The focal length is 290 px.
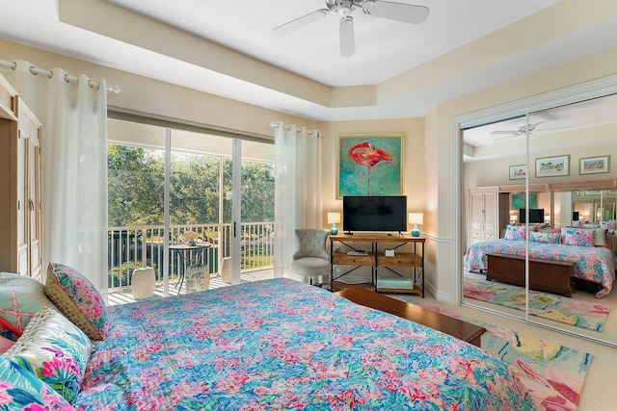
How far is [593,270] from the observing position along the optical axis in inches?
112

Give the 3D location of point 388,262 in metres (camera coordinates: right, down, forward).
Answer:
(1.10, 0.78, 4.01)

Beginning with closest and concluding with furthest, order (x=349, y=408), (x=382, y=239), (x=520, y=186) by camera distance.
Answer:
(x=349, y=408)
(x=520, y=186)
(x=382, y=239)

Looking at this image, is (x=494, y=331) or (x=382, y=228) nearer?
(x=494, y=331)

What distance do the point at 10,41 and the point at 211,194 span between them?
90.8 inches

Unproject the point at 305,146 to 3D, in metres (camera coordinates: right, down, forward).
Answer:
(-0.05, -0.89, 4.45)

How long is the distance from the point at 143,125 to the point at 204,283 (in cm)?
212

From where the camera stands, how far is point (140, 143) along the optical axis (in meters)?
3.28

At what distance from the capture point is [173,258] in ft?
13.1

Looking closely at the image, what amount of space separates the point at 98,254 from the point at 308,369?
8.42 feet

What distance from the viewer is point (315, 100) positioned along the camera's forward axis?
3.88 metres

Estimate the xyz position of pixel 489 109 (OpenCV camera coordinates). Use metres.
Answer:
(2.08, -1.11, 3.38)

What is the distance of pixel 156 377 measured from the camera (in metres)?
1.10

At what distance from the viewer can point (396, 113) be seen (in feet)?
14.0

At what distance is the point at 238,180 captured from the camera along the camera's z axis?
3979 mm

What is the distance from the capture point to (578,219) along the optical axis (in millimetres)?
2840

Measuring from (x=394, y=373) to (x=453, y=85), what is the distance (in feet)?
10.5

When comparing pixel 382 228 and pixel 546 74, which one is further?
pixel 382 228

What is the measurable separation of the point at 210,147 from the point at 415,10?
2.88m

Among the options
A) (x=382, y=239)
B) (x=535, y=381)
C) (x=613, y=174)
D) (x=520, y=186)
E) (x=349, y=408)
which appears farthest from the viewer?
(x=382, y=239)

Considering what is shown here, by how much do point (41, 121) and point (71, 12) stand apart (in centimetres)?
96

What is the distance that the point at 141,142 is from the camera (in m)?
3.28

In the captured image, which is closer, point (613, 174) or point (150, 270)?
point (613, 174)
